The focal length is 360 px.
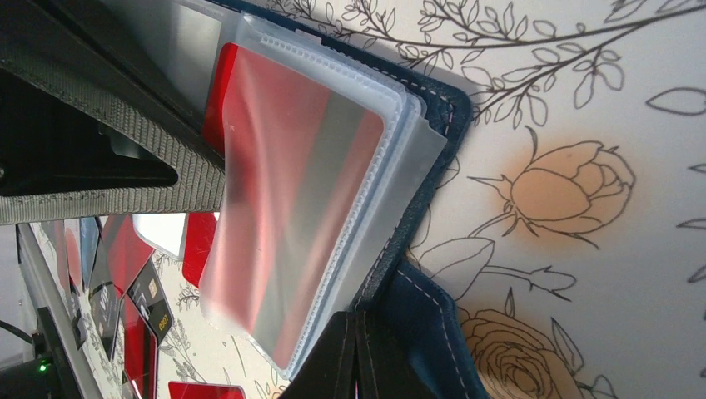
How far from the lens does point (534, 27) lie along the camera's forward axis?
0.212 ft

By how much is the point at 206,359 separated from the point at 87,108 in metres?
0.124

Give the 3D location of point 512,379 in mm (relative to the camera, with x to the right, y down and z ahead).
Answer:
(33, 37, 73)

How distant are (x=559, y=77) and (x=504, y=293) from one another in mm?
42

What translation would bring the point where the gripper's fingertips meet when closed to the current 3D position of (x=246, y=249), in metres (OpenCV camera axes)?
(-0.034, -0.020, 0.010)

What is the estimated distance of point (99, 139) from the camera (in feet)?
0.405

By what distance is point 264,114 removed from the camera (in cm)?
9.4

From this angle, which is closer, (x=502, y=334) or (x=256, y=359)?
(x=502, y=334)

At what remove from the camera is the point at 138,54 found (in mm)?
111

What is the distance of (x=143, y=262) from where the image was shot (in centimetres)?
20.8

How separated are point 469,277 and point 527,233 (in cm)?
1.6

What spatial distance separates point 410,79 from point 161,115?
6.9 cm

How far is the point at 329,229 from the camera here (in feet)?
0.294

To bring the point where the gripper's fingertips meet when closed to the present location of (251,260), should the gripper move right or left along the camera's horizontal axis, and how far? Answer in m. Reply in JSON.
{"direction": "left", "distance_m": 0.033}

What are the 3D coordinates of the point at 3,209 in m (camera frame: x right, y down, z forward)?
(-0.100, 0.002, 0.101)

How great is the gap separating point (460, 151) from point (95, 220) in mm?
289

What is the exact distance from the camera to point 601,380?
0.063 meters

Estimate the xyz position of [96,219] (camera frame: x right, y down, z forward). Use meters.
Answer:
(-0.195, 0.013, 0.267)

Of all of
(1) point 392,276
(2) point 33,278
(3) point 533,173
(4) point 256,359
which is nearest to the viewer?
(3) point 533,173

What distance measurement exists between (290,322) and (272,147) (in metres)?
0.049

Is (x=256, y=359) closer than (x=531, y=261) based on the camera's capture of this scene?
No

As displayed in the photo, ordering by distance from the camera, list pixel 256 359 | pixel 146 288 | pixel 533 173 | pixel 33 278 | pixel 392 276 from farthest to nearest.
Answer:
pixel 33 278
pixel 146 288
pixel 256 359
pixel 392 276
pixel 533 173

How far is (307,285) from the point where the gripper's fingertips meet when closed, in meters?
0.019

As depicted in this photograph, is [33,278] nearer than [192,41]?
No

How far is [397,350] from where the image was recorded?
2.71 inches

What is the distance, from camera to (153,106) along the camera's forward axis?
99mm

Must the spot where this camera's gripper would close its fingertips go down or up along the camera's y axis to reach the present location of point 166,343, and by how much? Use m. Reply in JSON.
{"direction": "down", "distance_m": 0.045}
